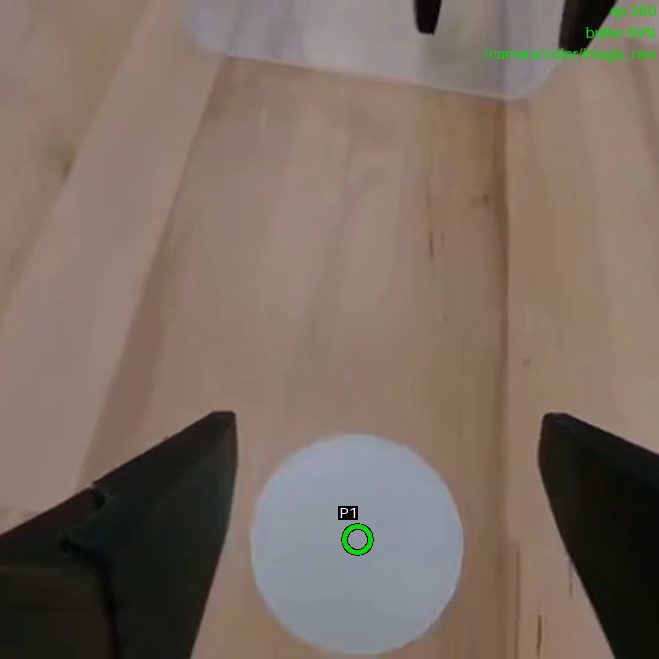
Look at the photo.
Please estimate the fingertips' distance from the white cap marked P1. roughly 3.0 cm
